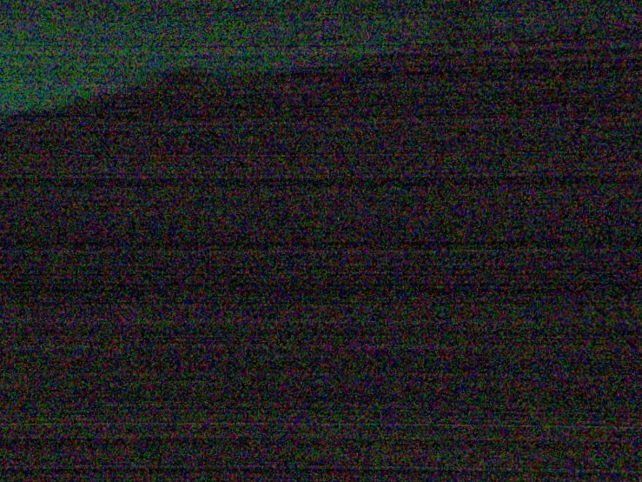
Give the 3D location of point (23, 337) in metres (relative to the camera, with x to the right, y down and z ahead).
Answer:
(-6.01, 1.83, 16.48)

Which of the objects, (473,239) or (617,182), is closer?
(473,239)

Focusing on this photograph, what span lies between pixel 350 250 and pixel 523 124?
23.0 ft

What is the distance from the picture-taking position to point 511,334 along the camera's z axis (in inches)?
536

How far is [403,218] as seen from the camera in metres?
18.2

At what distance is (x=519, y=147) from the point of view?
806 inches

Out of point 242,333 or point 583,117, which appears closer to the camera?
point 242,333

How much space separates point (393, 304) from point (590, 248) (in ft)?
11.3

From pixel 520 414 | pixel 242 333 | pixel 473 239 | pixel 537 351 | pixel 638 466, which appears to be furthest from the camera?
pixel 473 239

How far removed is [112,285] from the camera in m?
18.3

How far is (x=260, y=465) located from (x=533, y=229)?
9.48 m

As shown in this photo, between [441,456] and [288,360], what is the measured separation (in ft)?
16.2

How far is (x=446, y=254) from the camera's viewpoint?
1612cm

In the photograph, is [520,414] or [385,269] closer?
[520,414]

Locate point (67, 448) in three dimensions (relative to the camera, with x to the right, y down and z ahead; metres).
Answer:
(-2.72, 2.14, 8.79)

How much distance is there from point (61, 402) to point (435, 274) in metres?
7.07

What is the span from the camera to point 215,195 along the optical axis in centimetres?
2119

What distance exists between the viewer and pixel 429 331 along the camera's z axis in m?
14.3

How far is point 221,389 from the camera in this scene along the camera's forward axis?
1315 cm

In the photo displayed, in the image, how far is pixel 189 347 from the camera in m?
14.9

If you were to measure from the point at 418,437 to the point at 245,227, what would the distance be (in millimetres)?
10504

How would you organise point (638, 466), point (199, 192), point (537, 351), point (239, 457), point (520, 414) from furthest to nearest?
1. point (199, 192)
2. point (537, 351)
3. point (520, 414)
4. point (638, 466)
5. point (239, 457)

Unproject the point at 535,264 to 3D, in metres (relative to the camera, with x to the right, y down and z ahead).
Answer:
(3.59, 0.40, 15.32)
